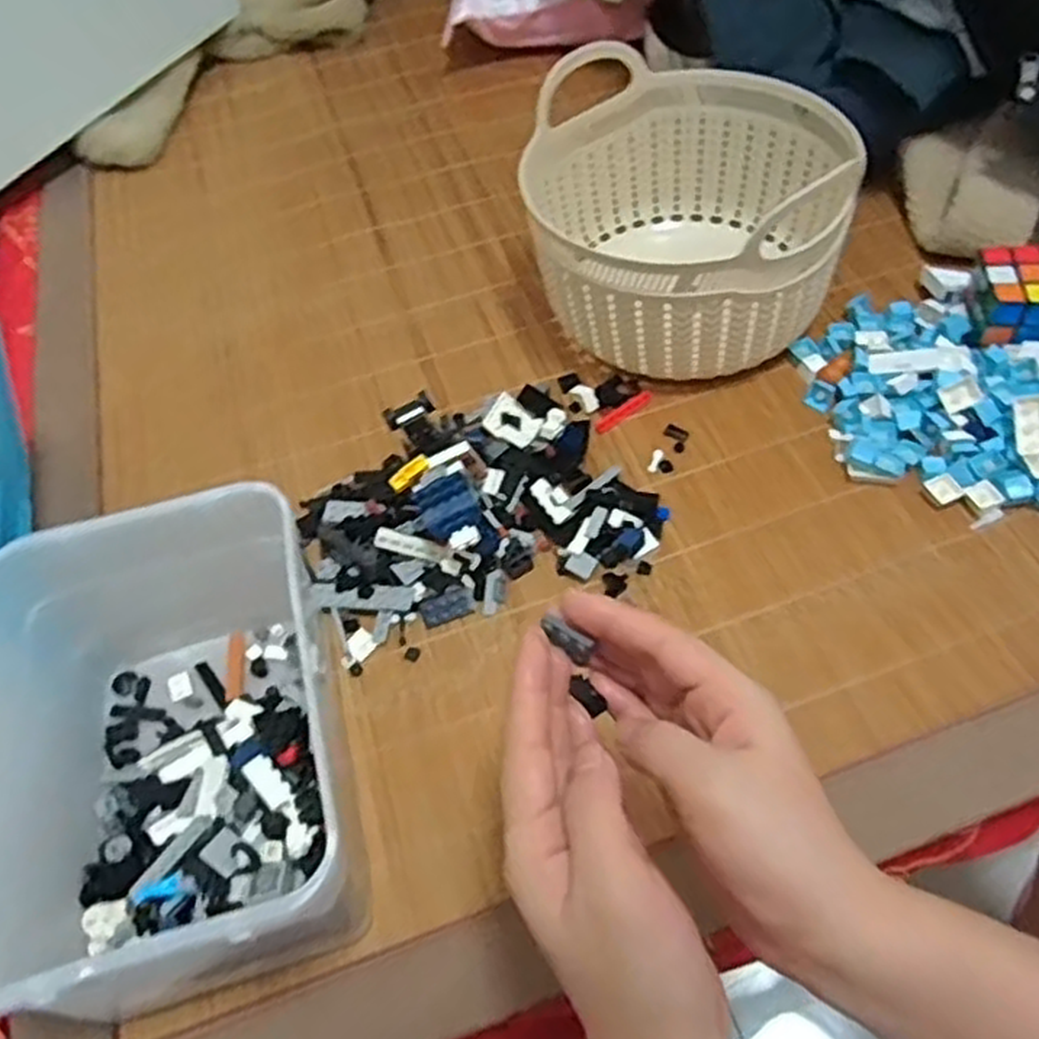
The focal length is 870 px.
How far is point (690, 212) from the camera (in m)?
0.555
